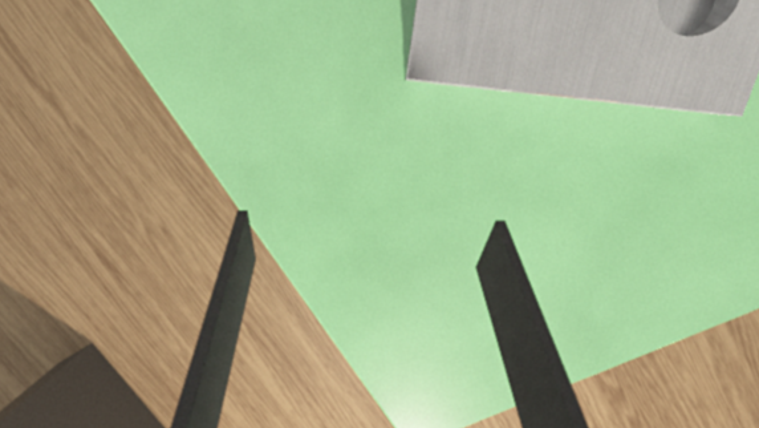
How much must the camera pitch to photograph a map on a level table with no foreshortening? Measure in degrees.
18

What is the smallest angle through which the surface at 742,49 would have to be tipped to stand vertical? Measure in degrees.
90

